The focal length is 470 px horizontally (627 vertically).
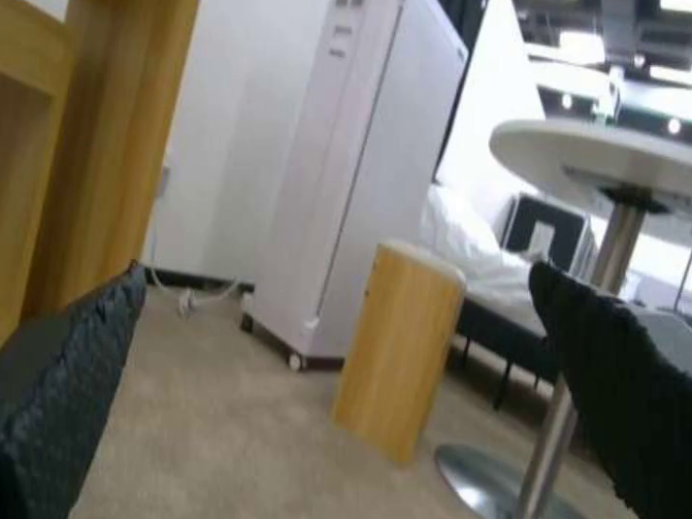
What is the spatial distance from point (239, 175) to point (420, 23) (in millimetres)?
797

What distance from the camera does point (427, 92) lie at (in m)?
1.64

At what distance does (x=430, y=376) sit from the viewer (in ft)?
3.98

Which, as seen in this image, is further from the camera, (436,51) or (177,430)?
(436,51)

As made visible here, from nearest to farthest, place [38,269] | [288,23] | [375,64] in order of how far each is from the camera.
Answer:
[38,269]
[375,64]
[288,23]

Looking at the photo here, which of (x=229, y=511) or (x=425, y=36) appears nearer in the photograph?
(x=229, y=511)

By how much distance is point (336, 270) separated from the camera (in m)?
1.49

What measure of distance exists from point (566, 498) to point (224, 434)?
3.941 ft

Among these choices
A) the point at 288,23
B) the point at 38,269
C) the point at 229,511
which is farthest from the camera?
the point at 288,23

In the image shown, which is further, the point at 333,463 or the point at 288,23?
the point at 288,23

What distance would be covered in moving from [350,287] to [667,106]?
6067mm

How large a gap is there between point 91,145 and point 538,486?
4.049ft

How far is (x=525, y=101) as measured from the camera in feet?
14.79

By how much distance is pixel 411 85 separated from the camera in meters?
1.55

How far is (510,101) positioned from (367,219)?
3.07m

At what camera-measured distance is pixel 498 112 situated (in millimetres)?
3964

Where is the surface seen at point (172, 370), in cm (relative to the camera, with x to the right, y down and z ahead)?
(-42.5, 20.3, 111.2)

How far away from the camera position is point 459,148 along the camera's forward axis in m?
3.51

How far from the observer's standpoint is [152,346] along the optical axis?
1172 mm

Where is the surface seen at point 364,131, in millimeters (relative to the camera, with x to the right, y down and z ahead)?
(53, -286, 1426)

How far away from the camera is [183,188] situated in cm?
164.7

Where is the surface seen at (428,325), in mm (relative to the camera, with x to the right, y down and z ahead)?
(207, 126, 1210)

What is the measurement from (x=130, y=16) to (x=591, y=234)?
16.328ft
